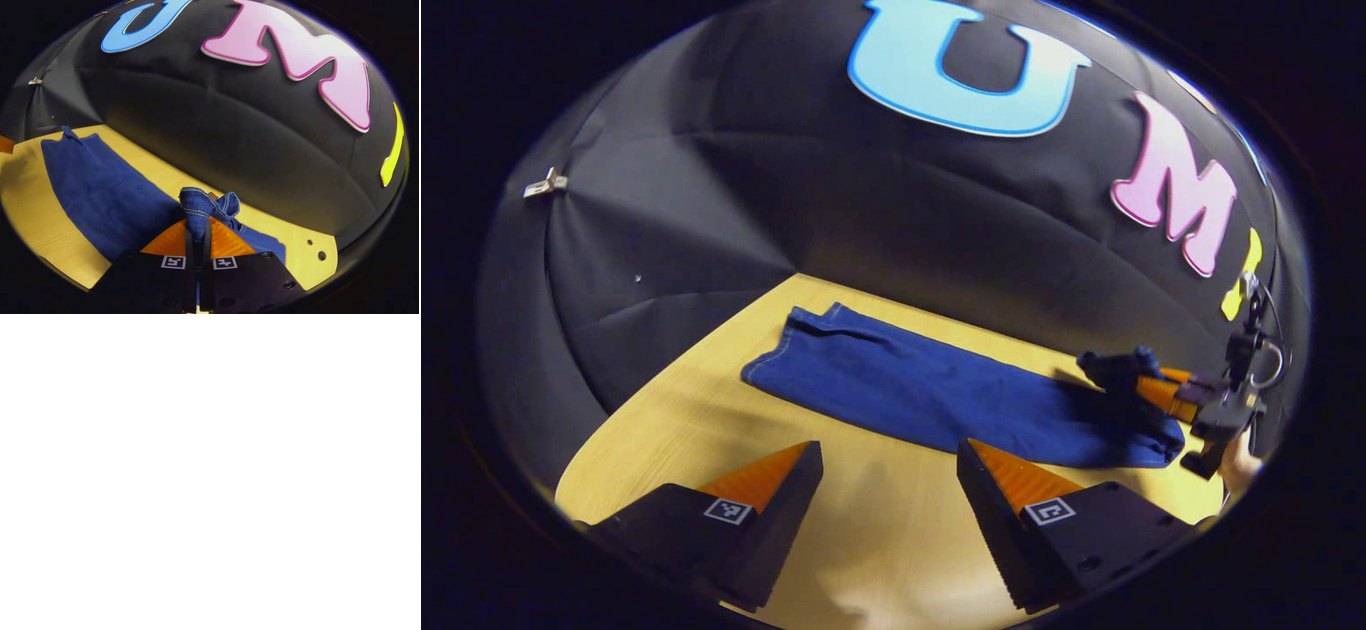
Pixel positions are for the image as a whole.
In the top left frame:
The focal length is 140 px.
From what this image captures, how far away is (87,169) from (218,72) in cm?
31.5

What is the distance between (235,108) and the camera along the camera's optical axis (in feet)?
0.778

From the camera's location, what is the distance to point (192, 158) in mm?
323

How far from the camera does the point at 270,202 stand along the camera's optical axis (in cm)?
30.0

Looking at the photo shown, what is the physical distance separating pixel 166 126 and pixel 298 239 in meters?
0.459

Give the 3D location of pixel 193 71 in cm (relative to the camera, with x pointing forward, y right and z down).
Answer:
(22.4, -2.7, -18.9)

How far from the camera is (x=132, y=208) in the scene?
163 mm

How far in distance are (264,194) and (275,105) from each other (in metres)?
0.216

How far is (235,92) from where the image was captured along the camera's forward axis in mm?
223

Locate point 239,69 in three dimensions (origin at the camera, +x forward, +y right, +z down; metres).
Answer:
(0.198, 0.058, -0.177)

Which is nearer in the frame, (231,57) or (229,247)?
(229,247)

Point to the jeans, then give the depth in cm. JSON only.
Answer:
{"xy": [101, 191], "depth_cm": 16.6}

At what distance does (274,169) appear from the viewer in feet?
0.860

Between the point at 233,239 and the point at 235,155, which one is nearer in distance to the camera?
the point at 233,239

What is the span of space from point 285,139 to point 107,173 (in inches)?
12.96

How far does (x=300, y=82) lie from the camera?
0.568ft

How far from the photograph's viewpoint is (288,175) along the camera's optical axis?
256 mm

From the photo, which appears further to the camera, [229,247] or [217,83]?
[217,83]
